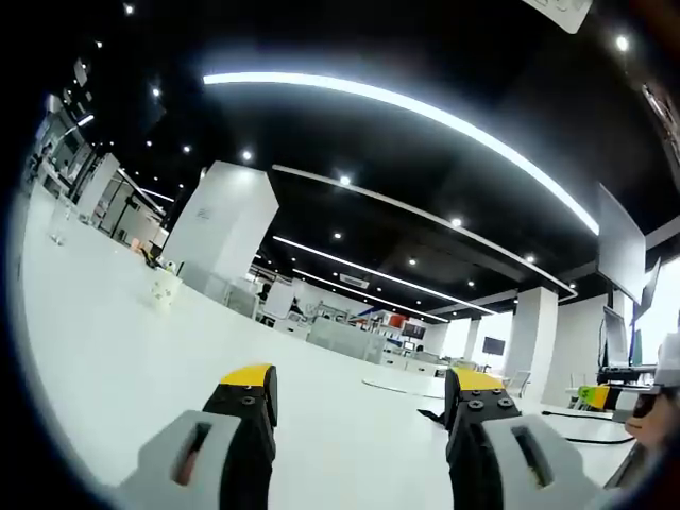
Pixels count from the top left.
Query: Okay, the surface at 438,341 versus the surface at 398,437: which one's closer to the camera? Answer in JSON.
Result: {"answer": "surface at 398,437"}
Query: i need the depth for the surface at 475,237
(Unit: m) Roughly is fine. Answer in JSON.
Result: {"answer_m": 2.9}
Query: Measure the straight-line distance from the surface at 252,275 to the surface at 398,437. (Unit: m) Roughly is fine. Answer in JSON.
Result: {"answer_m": 5.7}
